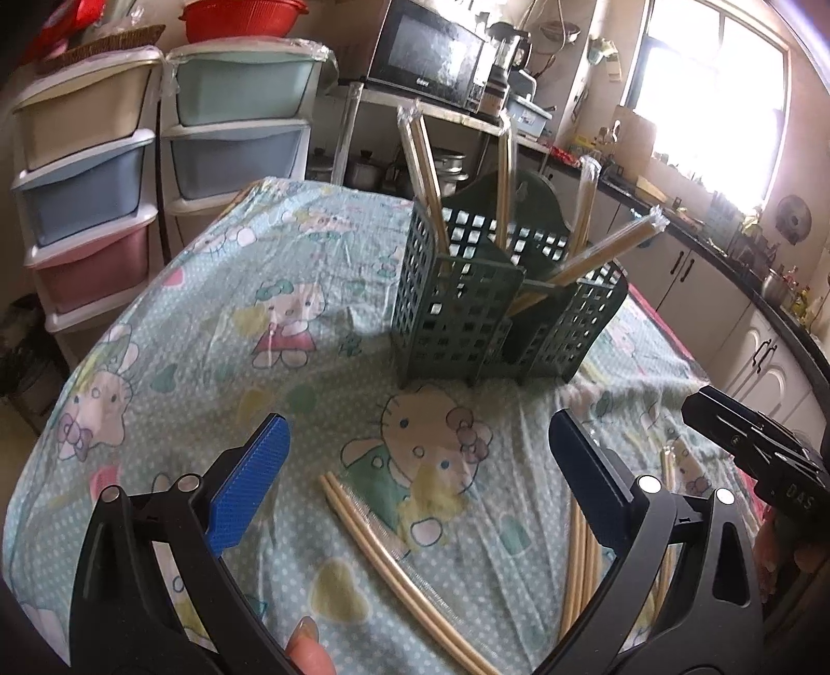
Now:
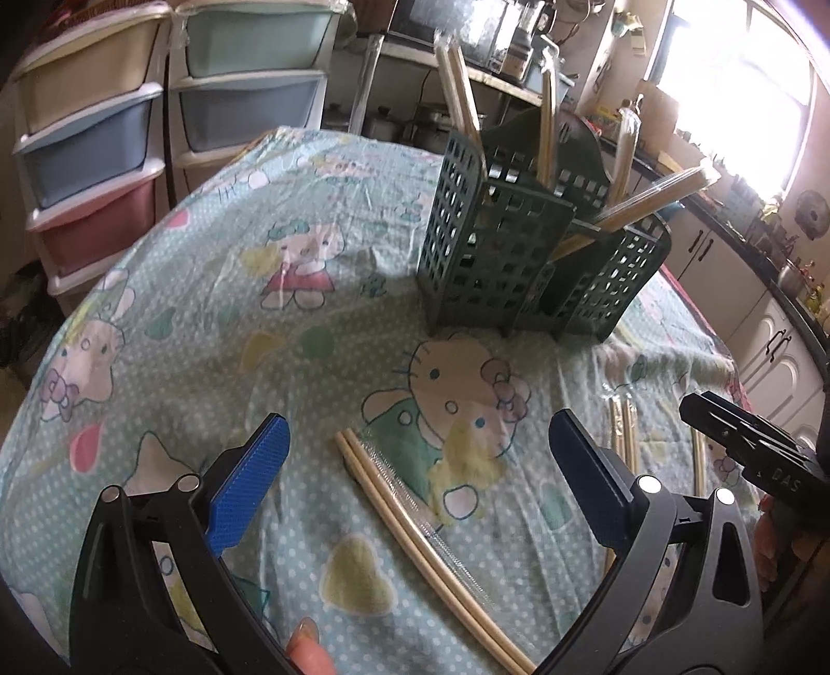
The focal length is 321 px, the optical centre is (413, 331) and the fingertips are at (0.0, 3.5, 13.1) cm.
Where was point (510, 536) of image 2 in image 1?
[471, 560]
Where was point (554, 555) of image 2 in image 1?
[514, 577]
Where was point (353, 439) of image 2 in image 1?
[333, 480]
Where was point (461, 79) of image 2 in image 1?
[420, 152]
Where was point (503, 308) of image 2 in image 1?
[466, 361]
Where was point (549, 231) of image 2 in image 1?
[501, 293]
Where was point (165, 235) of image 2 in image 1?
[163, 293]
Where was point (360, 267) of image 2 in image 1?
[339, 327]
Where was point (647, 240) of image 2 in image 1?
[602, 288]
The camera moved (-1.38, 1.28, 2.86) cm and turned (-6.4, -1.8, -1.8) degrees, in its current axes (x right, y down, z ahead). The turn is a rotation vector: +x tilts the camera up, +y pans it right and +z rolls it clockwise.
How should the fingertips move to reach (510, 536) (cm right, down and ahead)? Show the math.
Match in image 1: (471, 560)
Lens distortion: too large to triangulate
Depth by eye ≈ 12.7 cm
Right of the camera ≈ 4.7 cm
Down from the camera ≈ 9.9 cm
From the fingertips = (right, down, depth) - fingertips = (4.7, 9.9, 12.7) - (0.0, 3.5, 13.1) = (4.7, 6.4, -0.4) cm
Between the fingers? no
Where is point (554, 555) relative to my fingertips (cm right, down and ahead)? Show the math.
Match in image 1: (514, 577)
Lens distortion: too large to triangulate
Depth by eye ≈ 12.1 cm
Right of the camera ≈ 7.1 cm
Down from the camera ≈ 11.3 cm
From the fingertips = (right, down, depth) - fingertips = (7.1, 11.3, 12.1) - (0.0, 3.5, 13.1) = (7.1, 7.8, -1.0) cm
Between the fingers? no
